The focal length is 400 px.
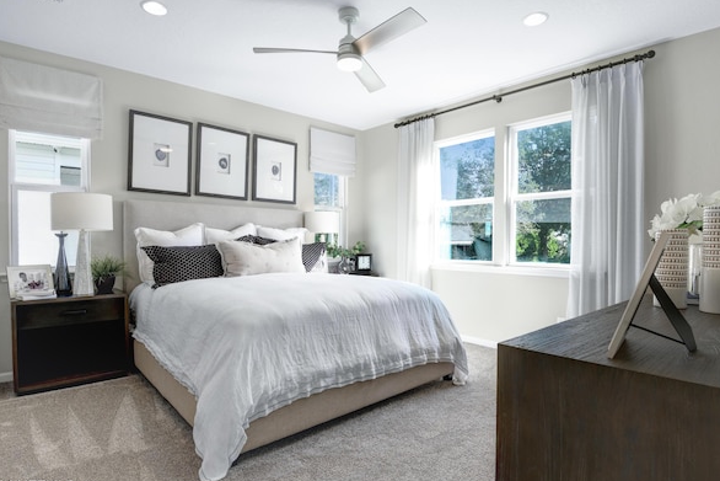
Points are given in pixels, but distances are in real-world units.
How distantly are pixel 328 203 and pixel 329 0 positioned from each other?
2899 mm

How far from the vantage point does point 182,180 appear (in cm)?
399

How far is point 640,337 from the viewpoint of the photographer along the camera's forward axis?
0.75 metres

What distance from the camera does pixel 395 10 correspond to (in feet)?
8.92

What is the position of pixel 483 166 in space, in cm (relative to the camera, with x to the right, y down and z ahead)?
(134, -80, 434)

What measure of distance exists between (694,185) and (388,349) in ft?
8.44

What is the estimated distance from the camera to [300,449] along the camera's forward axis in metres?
2.07

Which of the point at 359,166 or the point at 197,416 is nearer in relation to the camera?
the point at 197,416

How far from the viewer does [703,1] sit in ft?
8.46

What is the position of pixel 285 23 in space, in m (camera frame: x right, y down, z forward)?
(-0.53, -1.54, 2.88)

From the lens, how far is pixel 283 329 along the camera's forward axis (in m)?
2.10

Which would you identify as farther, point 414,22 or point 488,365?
point 488,365

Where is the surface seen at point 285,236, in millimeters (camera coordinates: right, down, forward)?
(-780, -37, 4199)

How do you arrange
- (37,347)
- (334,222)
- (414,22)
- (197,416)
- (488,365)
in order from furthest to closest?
(334,222), (488,365), (37,347), (414,22), (197,416)

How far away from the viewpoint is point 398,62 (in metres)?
3.48

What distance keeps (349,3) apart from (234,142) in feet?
7.11

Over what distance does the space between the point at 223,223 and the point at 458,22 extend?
2802mm

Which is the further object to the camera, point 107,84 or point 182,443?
point 107,84

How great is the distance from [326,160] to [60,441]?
12.6 ft

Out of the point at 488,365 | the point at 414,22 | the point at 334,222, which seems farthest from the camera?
the point at 334,222

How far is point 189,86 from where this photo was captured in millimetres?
4031

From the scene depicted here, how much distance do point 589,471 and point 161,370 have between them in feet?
8.60

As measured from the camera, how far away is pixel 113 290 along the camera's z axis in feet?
11.1
